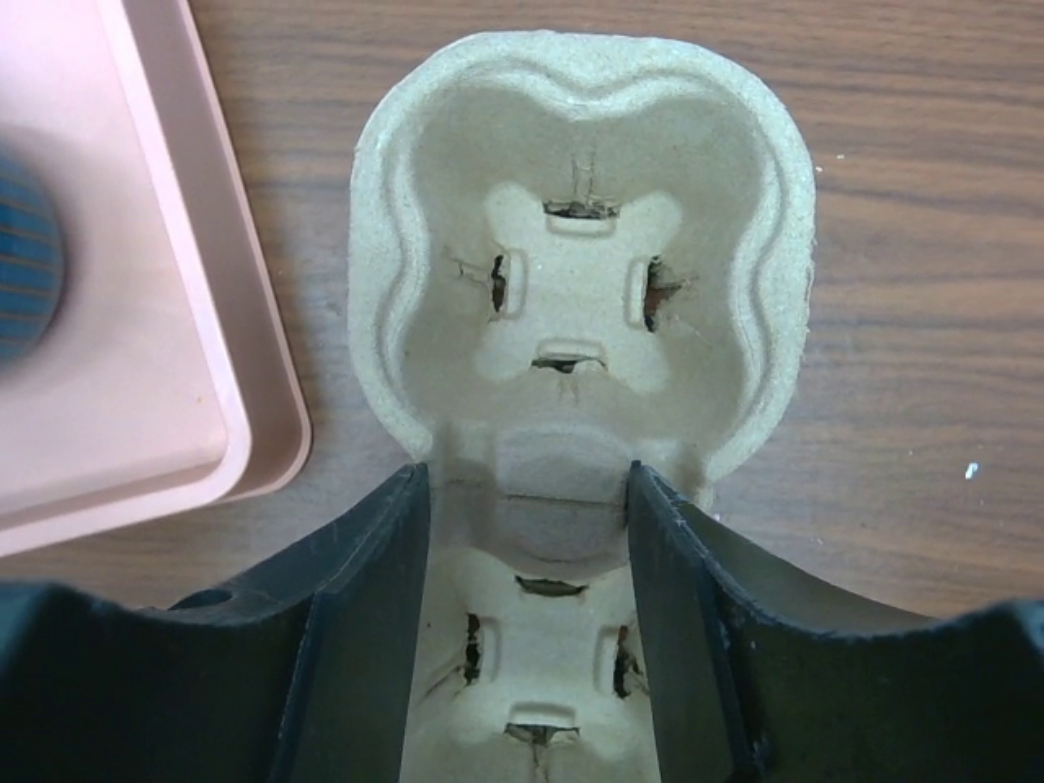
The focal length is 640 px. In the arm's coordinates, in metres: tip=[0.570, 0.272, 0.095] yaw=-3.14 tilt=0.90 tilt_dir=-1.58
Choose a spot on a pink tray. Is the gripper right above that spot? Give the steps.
Pink tray: pixel (154, 406)
Going straight down, the gripper lands at: (528, 478)
Gap right in the image ~ -0.118 m
Gap up in the image ~ 0.016 m
Image right, in the arm's axes = (cos(yaw), sin(yaw)) = (cos(-3.14), sin(-3.14)) = (-1.000, -0.002)
Image up, in the arm's axes = (-sin(yaw), cos(yaw)) = (0.002, -1.000)
Move = gap right * image right + gap up * image up = -0.118 * (-1.000, -0.002) + 0.016 * (0.002, -1.000) = (0.118, -0.016) m
New position = tip + move = (0.570, 0.272) + (0.118, -0.016) = (0.688, 0.256) m
Distance to move = sqrt(0.118**2 + (-0.016)**2) = 0.119 m
Lined up (within 0.02 m)? 0.119 >= 0.02, so no
